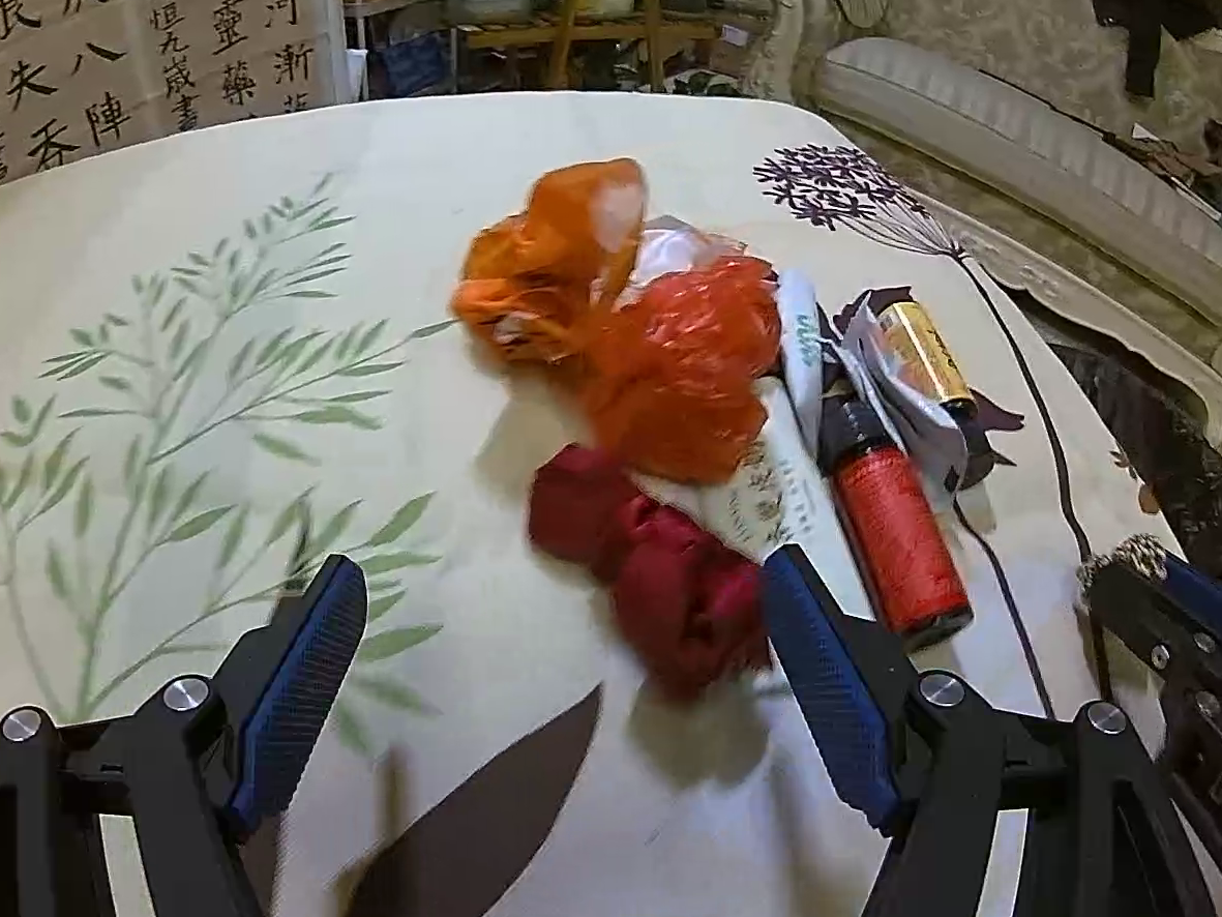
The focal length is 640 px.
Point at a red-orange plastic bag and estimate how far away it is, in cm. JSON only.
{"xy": [671, 403], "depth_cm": 15.2}
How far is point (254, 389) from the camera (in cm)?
19.4
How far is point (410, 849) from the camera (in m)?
0.10
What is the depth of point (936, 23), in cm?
146.8
